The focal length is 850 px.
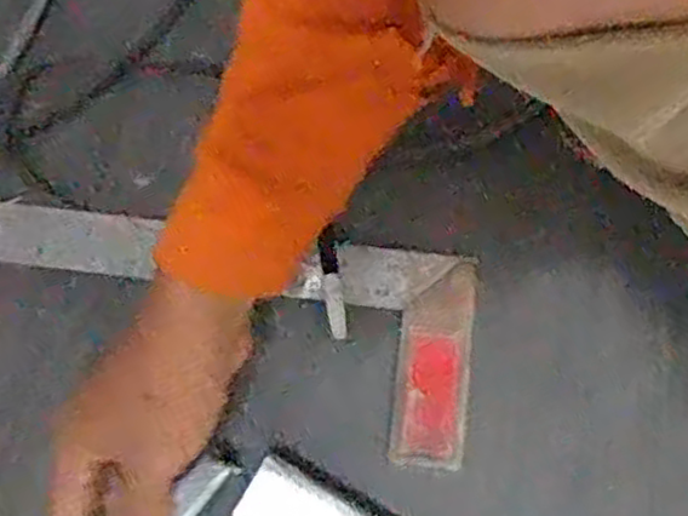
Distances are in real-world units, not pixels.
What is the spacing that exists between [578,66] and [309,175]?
18.8cm

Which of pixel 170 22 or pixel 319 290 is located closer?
pixel 319 290

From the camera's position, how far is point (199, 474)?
1.420ft

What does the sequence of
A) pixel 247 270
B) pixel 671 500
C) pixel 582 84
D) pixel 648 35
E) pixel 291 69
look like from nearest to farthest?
pixel 648 35 → pixel 582 84 → pixel 291 69 → pixel 247 270 → pixel 671 500

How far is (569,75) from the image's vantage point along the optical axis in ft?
0.641

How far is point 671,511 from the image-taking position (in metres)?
0.473

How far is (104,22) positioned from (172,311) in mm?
270

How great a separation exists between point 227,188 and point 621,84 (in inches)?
7.98

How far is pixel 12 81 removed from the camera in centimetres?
53.7

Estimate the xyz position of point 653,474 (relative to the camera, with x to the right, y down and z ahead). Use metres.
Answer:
(0.176, 0.123, 0.482)

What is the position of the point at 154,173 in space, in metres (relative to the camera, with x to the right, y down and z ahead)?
(-0.118, -0.052, 0.533)

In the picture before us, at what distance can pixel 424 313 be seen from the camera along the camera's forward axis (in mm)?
495

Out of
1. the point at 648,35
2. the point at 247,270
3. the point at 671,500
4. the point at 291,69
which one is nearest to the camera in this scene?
the point at 648,35

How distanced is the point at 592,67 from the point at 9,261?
41.0cm

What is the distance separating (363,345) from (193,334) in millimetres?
140

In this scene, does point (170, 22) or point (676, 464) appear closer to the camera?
point (676, 464)

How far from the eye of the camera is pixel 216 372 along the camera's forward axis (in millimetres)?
388

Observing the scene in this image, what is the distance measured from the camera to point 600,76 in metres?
0.190

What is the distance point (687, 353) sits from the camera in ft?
1.631

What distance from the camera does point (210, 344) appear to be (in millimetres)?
382

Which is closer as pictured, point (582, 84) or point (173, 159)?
point (582, 84)

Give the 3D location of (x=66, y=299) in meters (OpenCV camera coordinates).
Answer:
(-0.163, 0.025, 0.505)

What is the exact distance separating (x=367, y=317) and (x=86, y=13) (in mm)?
274
